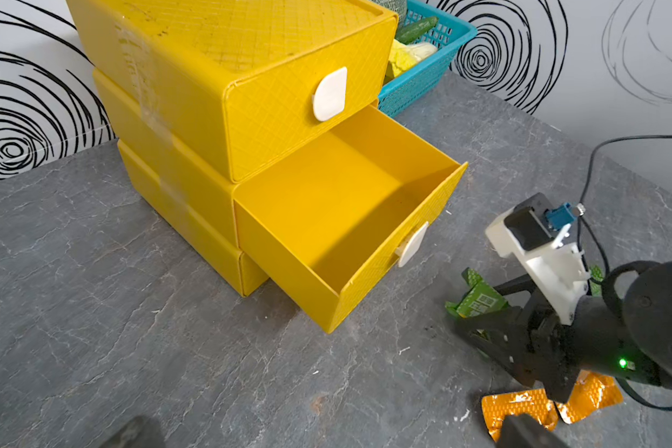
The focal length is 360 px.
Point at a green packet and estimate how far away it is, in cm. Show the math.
Location: (481, 300)
Edges: (458, 317), (488, 285)
Size in pixels = √((488 − 458)² + (317 − 285)²) = 44 px
Real size ≈ 4.3 cm
Distance = focal length × real size ÷ size in pixels = 360 × 4.3 ÷ 44 = 35.2 cm
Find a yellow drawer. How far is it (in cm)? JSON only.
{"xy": [330, 211], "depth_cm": 35.5}
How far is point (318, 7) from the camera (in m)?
0.30
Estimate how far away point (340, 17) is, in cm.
29.9
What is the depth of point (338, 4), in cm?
31.5
